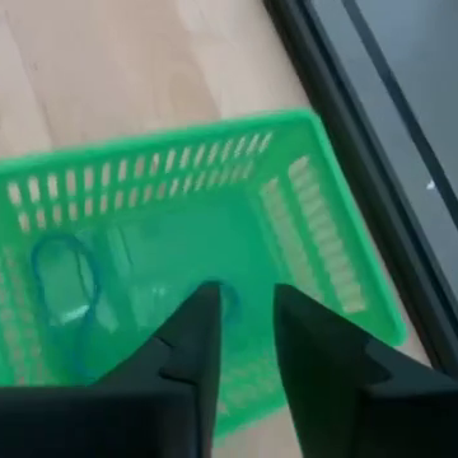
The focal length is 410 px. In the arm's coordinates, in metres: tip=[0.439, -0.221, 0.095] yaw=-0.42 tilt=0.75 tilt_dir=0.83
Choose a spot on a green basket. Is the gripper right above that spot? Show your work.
Green basket: pixel (197, 204)
Going straight down, the gripper lands at: (173, 335)
Offset right in the image ≈ 0.010 m
Offset up in the image ≈ 0.067 m
Image right, in the arm's axes = (cos(yaw), sin(yaw)) = (cos(-0.42), sin(-0.42)) = (0.913, -0.408)
Image up, in the arm's axes = (-sin(yaw), cos(yaw)) = (0.408, 0.913)
Move = offset right × image right + offset up × image up = 0.010 × (0.913, -0.408) + 0.067 × (0.408, 0.913) = (0.036, 0.057) m
New position = tip + move = (0.439, -0.221) + (0.036, 0.057) = (0.475, -0.164) m
Length of the move = √(0.036² + 0.057²) = 0.067 m
Lined up (within 0.02 m)? 0.067 ≥ 0.02, so no
